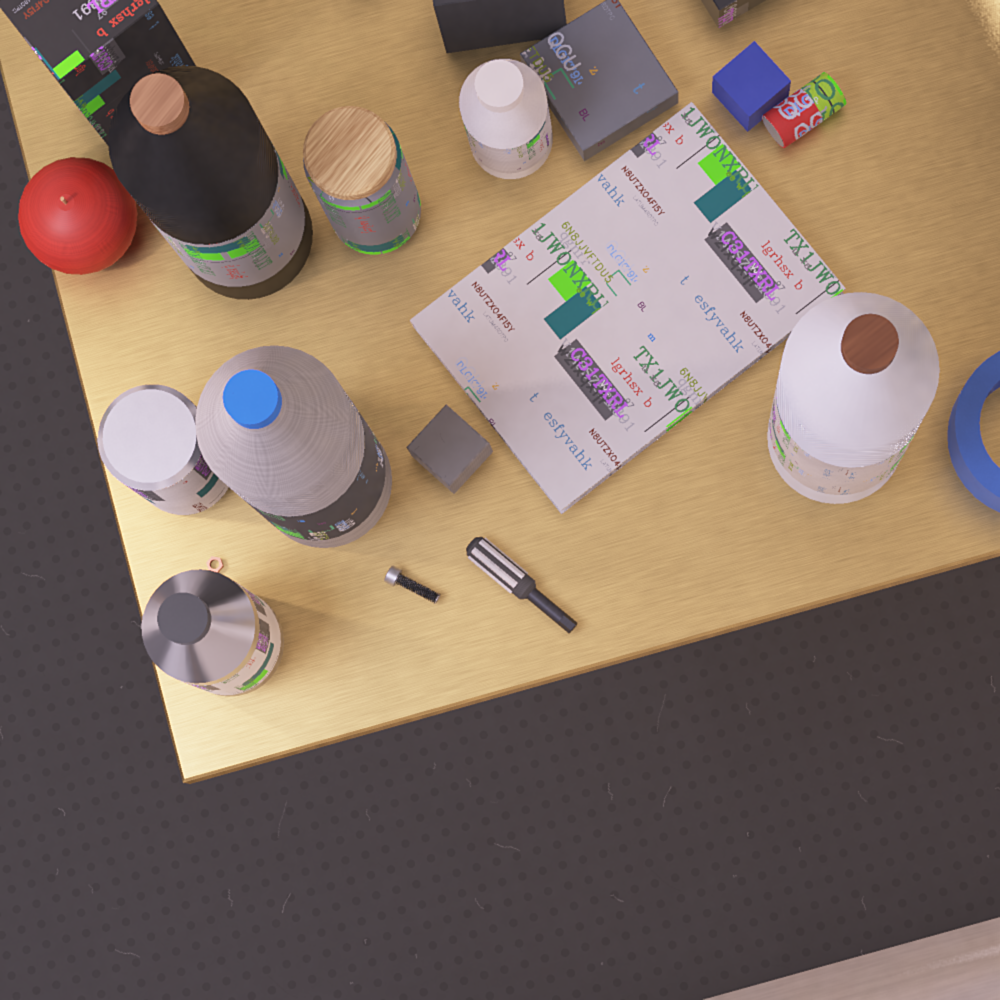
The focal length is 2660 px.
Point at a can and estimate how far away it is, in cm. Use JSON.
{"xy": [158, 450], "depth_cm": 162.3}
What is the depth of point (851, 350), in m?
1.41
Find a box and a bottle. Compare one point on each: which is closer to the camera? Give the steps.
Box: pixel (600, 78), depth ≈ 173.6 cm
Bottle: pixel (850, 396), depth ≈ 145.1 cm
Comparison: 145.1 < 173.6
Closer to the camera: bottle
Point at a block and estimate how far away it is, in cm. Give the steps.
Pixel: (450, 449)
Opposite edges: (425, 426), (474, 471)
Size in pixels = √((474 − 425)² + (471 − 426)²) = 67 px
Actual size ≈ 4.3 cm
Distance = focal length × actual size ÷ size in pixels = 2660 × 4.3 ÷ 67 = 170.7 cm
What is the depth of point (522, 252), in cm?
173.3
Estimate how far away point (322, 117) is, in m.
1.61
